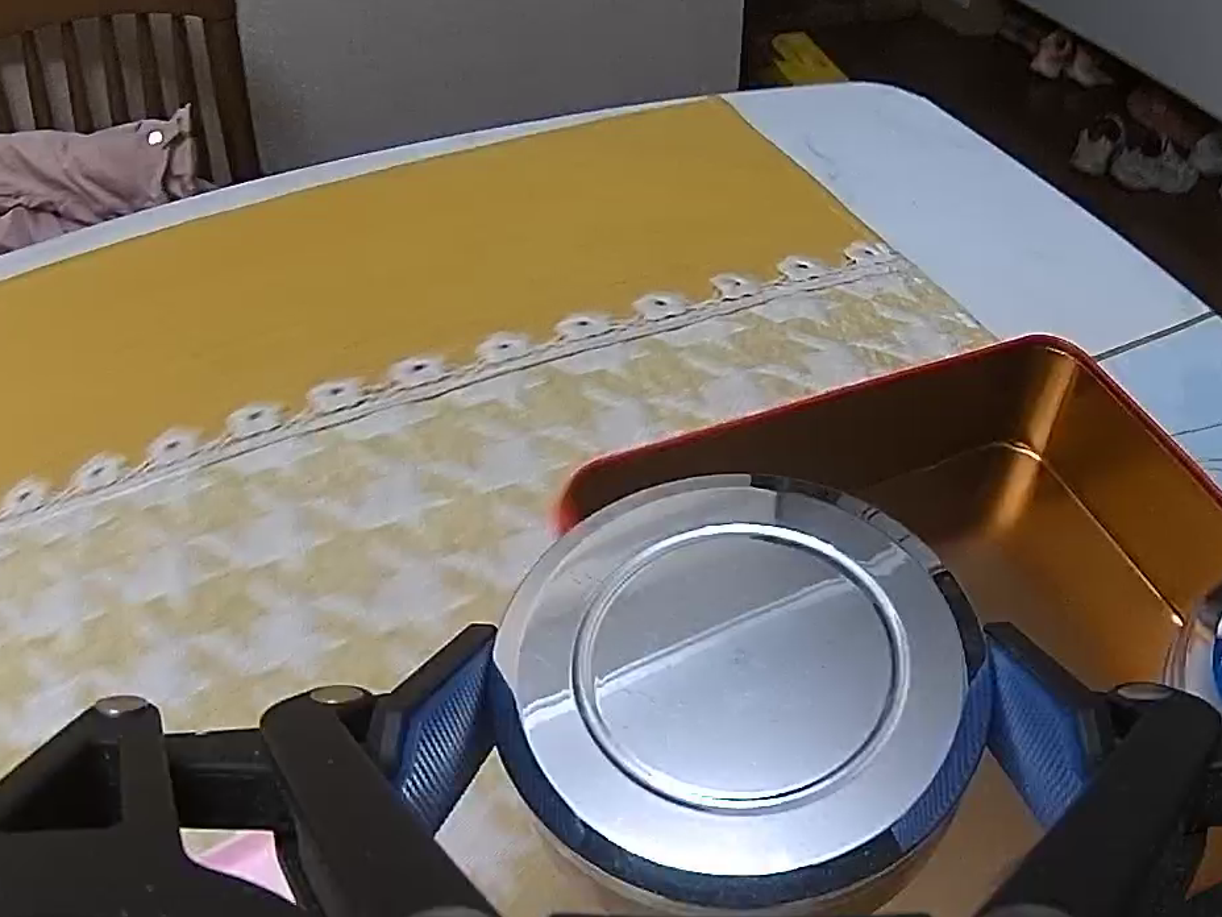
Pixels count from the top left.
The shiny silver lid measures 2.5 in across.
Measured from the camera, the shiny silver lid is 5.2 in away.
